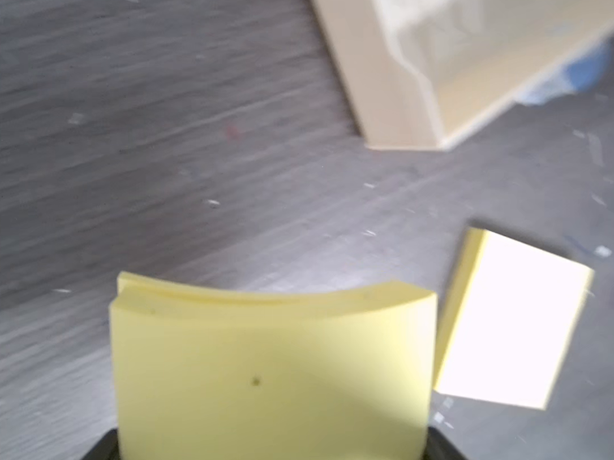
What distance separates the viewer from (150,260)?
13.7 cm

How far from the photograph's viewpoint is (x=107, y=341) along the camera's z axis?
13.4 cm

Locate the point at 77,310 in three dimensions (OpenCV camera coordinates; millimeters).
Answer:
(-84, 27, 129)

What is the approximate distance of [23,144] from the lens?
115mm

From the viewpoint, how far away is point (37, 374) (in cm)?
12.6

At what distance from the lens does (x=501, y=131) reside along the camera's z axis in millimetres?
198

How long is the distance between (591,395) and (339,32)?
26.1 centimetres

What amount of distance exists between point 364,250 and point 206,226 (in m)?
0.073

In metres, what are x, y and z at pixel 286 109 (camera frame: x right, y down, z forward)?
(-0.009, -0.045, 0.151)

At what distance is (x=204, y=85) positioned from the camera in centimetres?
13.7

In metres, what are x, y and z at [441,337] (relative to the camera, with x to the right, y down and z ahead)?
(0.065, 0.050, 0.198)

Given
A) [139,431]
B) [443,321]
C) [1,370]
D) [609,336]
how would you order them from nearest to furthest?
[139,431] < [1,370] < [443,321] < [609,336]

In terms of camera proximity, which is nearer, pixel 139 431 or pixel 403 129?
pixel 139 431

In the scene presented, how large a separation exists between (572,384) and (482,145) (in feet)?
0.516

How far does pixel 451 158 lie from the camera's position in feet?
0.615

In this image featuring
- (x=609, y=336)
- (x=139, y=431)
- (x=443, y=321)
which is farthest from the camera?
(x=609, y=336)

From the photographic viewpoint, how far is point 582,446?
0.264 m

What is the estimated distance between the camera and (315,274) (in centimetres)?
16.7

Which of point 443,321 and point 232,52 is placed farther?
point 443,321

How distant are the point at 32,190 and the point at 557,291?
0.808 ft

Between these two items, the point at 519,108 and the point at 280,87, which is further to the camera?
the point at 519,108

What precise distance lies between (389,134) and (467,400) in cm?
15.2

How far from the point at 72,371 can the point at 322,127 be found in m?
0.132
